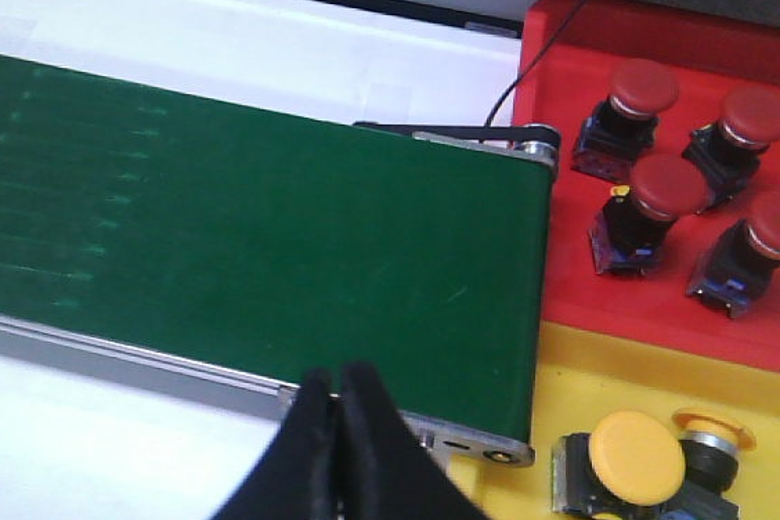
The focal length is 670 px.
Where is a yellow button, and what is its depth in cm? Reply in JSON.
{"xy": [636, 458], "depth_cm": 27.5}
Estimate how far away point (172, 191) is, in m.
0.348
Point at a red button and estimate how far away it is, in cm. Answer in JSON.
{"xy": [750, 108], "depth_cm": 36.4}
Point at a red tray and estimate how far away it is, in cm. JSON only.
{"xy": [714, 53], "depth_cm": 46.4}
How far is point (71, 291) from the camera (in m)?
0.320
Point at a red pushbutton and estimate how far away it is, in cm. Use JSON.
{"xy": [643, 83], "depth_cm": 37.3}
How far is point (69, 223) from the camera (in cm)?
33.8
